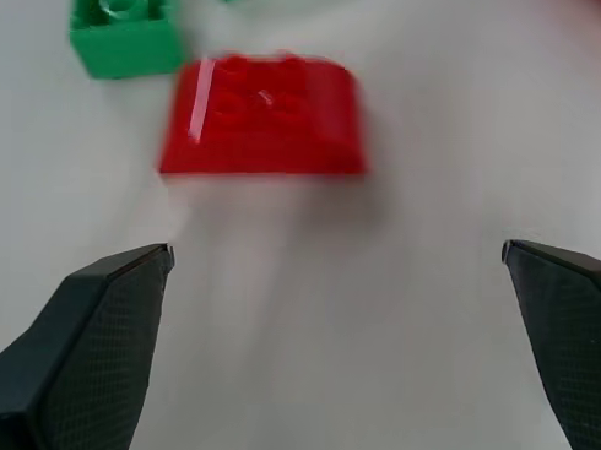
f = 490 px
Q1. How far does the red brick near [264, 114] lie from the point of view of this shot, in cm? A rough figure will do.
A1. 14

Q2. i need the depth for the spot at [417, 245]
(in cm) A rough figure will do.
A2. 14

Q3. what's the real distance the red brick near [264, 114] to the spot at [215, 201]
(in cm) A rough figure will do.
A3. 3

Q4. Camera distance of the spot at [215, 201], in cm? A rough figure will do.
A4. 15

Q5. Tell me how far into the scene the spot at [212, 225] sits, measured from the camera. (in cm) A rough figure will do.
A5. 14

Q6. What's the distance from my viewpoint to the spot at [299, 119], in cm? A rough figure will do.
A6. 14

Q7. Is the gap between the camera and the spot at [207, 233] smaller than 30 cm? Write 1 for yes and 0 for no.
A7. 1

